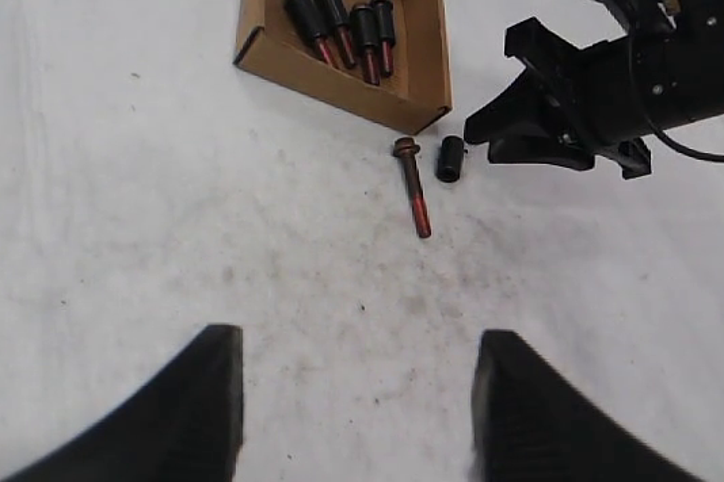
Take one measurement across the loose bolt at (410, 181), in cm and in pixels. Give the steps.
True size ≈ 7.2 cm
Endpoints: (404, 137), (418, 236)
Size in pixels = √((418 − 404)² + (236 − 137)²) = 100 px
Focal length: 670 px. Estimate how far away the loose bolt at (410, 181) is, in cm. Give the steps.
Depth = focal length × true size ÷ size in pixels = 670 × 7.2 ÷ 100 = 48.2 cm
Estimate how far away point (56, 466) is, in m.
0.071
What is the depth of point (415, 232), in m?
0.460
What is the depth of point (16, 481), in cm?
6.9
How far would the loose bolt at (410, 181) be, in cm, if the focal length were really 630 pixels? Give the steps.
Depth = focal length × true size ÷ size in pixels = 630 × 7.2 ÷ 100 = 45.4 cm
